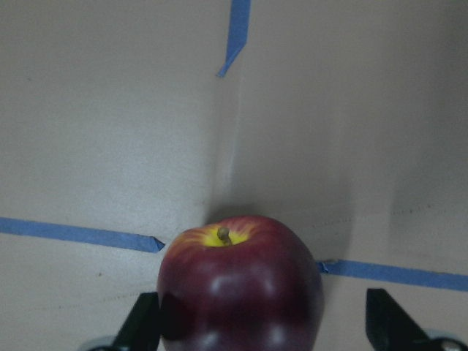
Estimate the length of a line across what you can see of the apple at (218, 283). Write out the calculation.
Actual size ≈ 7.5 cm
Edges: (157, 283), (321, 283)
Size in the image = 321 − 157 = 164 px
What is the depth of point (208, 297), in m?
0.135
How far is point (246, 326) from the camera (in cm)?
13.3
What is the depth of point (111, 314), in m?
0.213
